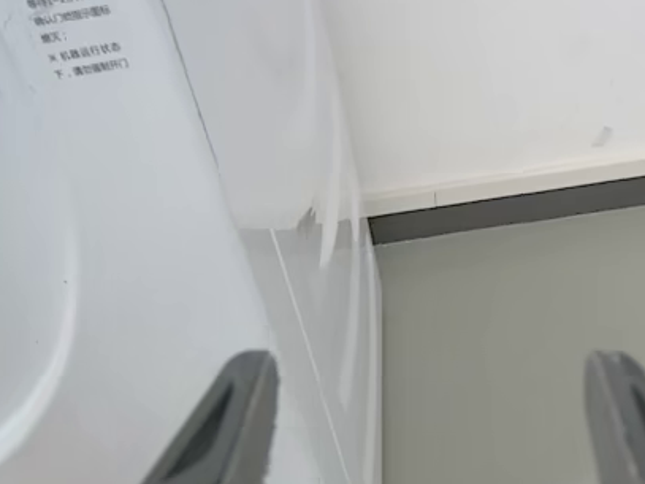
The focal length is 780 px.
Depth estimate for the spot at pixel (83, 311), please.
Somewhere near 38.6 cm.
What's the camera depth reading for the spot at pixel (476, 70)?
Maybe 91.9 cm.
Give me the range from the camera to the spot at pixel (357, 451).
The depth is 57.2 cm.
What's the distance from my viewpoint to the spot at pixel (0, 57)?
It's roughly 34.0 cm from the lens.
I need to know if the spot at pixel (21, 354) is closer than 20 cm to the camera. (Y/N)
N
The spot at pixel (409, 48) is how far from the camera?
It's about 91.6 cm away.
